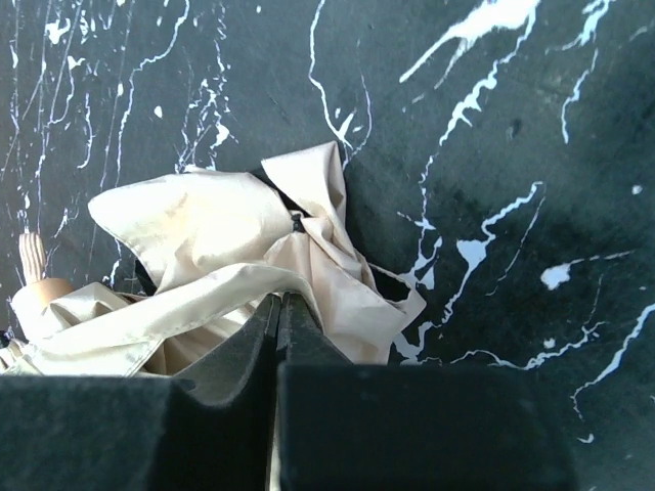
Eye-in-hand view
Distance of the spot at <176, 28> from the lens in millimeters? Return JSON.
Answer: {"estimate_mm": 162}
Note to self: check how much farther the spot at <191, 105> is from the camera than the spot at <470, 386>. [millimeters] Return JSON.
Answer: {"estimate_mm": 134}
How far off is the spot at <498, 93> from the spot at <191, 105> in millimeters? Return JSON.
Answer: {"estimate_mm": 111}
